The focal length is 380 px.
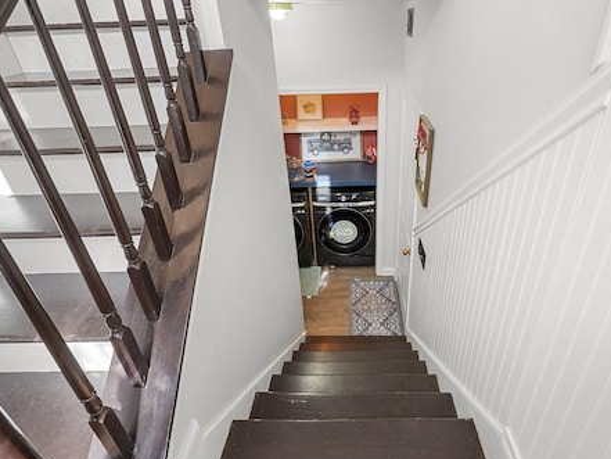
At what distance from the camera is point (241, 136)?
171cm

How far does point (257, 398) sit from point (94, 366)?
0.91 m

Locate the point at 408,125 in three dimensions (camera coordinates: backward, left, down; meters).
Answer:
(-3.26, -0.92, -0.93)

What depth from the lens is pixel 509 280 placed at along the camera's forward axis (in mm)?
1101

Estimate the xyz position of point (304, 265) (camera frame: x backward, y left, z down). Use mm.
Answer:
(-5064, -7, 460)

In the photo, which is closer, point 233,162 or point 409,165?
point 233,162

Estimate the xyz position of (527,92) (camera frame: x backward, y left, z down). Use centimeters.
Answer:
(-93, -59, -36)

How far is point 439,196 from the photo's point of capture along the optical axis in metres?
2.09

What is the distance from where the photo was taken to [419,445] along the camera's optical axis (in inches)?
53.0

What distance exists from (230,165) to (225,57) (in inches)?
16.9

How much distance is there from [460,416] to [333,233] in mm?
3329

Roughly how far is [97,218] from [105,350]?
1.47ft

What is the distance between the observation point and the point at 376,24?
131 inches

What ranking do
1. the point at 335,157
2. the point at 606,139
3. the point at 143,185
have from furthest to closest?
the point at 335,157 → the point at 143,185 → the point at 606,139

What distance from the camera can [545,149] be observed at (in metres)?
0.84

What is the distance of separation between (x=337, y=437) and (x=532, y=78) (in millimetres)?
1331

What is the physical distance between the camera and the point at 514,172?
3.37 ft

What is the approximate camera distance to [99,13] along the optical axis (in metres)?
1.77

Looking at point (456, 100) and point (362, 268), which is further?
point (362, 268)

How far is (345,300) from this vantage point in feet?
15.0

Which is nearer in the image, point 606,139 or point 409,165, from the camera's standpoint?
point 606,139

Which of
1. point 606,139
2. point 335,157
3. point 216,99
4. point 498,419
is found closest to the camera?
point 606,139

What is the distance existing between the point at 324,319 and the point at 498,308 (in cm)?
326
